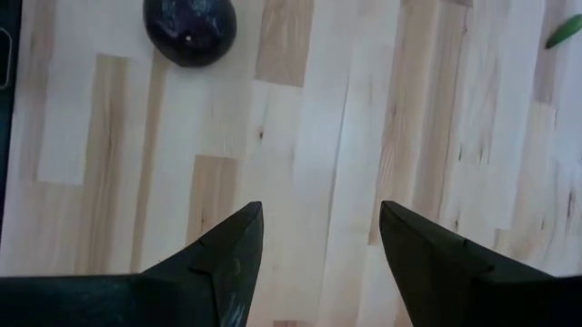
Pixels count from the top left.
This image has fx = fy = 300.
Q: Which object has less sideways clearance from the picture's right border, the dark purple round or the green chilli?
A: the green chilli
Q: If the dark purple round and the green chilli were packed in a box in reverse order from how the photo shows them, which side would the dark purple round be on, right or left?
A: right
Q: Is the claim 'the green chilli is nearer the camera than the dark purple round' false?
A: yes
Q: Suppose a depth sensor read the dark purple round as exactly as far away as the green chilli, and the reading for the green chilli was accurate. Was the reading for the dark purple round too low or too high?
A: too high
